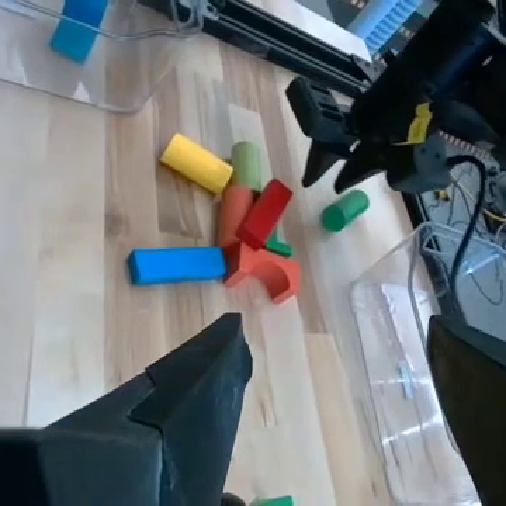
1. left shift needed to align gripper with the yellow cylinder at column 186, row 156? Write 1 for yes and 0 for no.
1
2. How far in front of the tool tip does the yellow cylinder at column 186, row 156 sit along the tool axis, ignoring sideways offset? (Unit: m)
0.312
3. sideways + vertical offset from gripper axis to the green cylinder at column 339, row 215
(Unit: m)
right: 0.029; down: 0.077
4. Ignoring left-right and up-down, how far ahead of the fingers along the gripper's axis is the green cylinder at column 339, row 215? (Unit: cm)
38.4
